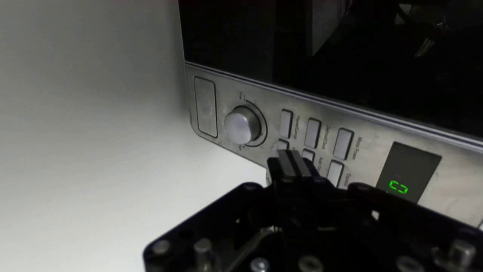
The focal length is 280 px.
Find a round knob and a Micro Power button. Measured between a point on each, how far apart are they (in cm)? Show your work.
Round knob: pixel (242, 125), depth: about 22.8 cm
Micro Power button: pixel (343, 144), depth: about 18.5 cm
Offset in the image plane: about 6.9 cm
Depth offset = 22.8 - 18.5 = 4.3 cm
Distance = sqrt(offset in the image plane^2 + depth offset^2) = sqrt(6.9^2 + 4.3^2) = 8.1 cm
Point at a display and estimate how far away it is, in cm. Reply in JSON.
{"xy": [409, 172], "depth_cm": 16.5}
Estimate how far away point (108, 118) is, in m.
0.230
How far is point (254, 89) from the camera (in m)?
0.216
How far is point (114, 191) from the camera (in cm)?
25.9
